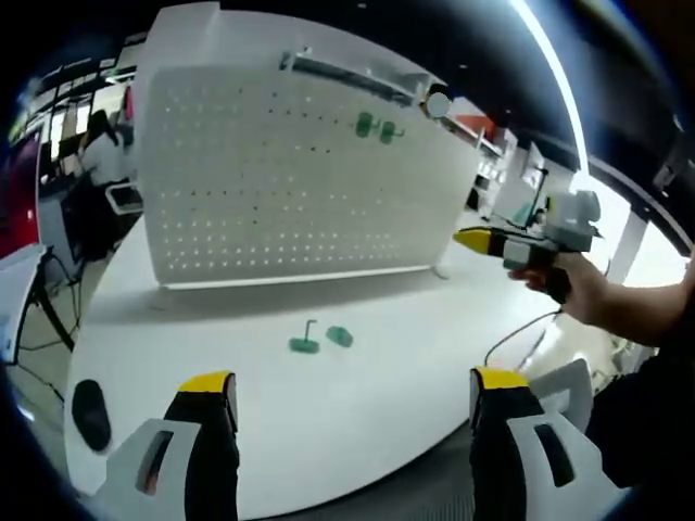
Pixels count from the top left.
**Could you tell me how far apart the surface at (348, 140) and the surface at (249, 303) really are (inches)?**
Looks like 12.7 in.

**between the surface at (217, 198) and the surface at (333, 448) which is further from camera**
The surface at (217, 198).

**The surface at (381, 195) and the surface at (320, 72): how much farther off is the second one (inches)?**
The surface at (320, 72) is farther by 55.6 in.

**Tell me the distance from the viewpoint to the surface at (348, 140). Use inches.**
13.4 in or so.

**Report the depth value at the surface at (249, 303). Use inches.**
It's about 14.7 in away.

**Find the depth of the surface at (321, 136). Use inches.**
12.5 in.

